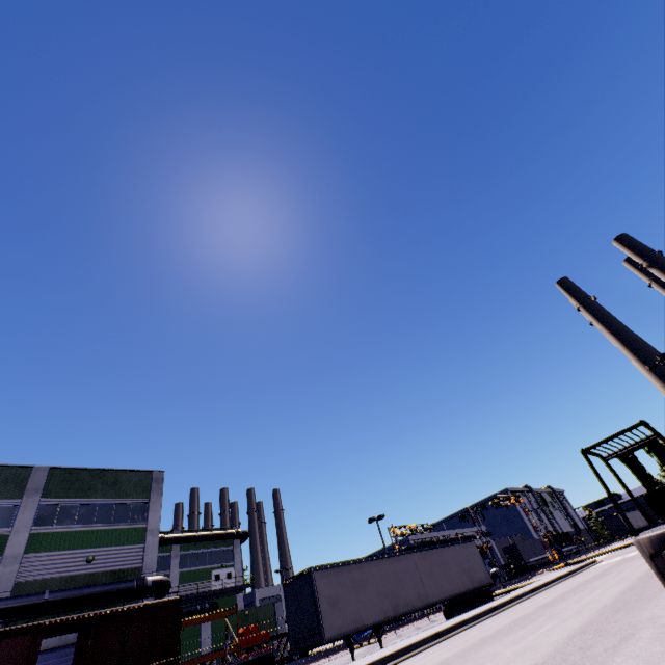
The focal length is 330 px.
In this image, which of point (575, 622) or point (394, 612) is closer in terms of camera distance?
point (575, 622)

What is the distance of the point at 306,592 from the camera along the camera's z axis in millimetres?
15844

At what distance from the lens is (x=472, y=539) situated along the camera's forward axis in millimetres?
24938

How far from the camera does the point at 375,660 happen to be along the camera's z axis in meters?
10.9

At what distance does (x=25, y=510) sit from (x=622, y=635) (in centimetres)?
3089

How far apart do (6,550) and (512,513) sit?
291 feet

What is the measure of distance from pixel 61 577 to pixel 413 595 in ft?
72.3

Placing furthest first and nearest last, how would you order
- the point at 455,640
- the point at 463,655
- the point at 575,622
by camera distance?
the point at 455,640 → the point at 463,655 → the point at 575,622

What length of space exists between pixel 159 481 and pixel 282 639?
20.7 meters

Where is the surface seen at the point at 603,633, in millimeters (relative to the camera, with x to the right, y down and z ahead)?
(5012, 5569, 6156)

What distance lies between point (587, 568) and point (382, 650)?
69.5 feet

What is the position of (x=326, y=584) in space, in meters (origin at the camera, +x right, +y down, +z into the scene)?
(-0.28, 12.16, 16.05)

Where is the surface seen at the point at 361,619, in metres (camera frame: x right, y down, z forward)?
(1.37, 13.78, 15.95)

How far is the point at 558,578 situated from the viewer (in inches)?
864

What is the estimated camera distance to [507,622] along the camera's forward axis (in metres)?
11.6

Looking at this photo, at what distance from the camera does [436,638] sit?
1298 centimetres

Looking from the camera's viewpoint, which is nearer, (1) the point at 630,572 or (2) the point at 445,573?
(1) the point at 630,572

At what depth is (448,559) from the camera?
870 inches

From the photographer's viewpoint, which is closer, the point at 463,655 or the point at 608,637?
the point at 608,637

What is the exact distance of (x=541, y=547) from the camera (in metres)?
56.1

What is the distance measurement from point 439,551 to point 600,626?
693 inches

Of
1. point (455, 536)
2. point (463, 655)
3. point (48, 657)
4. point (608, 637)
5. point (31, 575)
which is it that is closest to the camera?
point (608, 637)

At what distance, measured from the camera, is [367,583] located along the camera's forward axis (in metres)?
17.4
